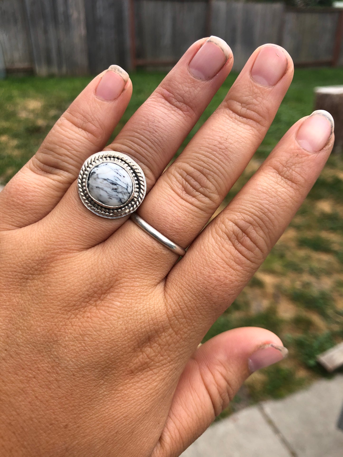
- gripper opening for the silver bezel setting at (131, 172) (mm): 23
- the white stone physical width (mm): 15
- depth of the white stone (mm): 159
